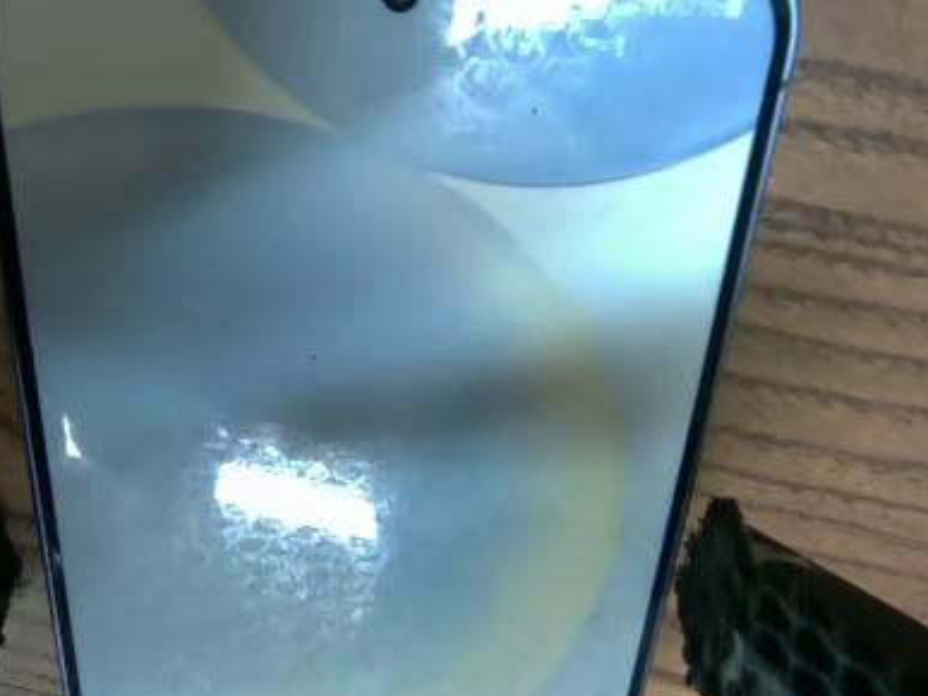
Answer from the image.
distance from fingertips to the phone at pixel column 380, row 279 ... 37 millimeters
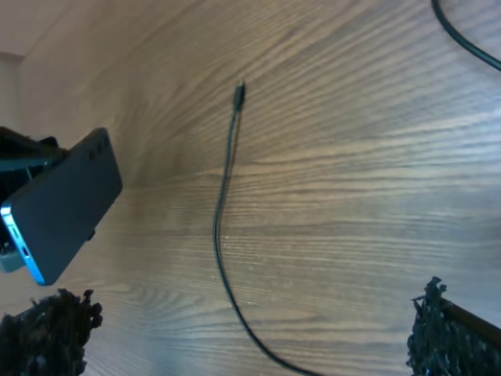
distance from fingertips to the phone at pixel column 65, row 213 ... 237 millimeters
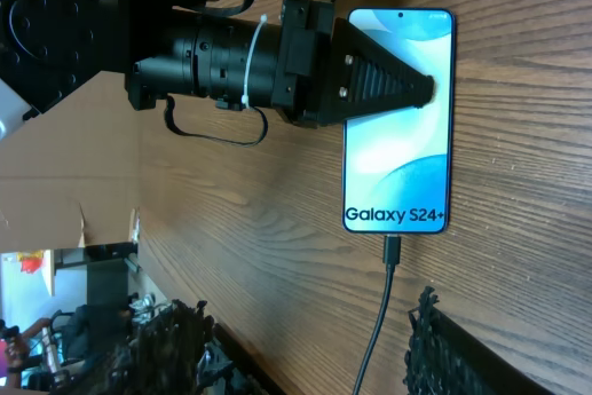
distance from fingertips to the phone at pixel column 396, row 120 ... 197 millimeters
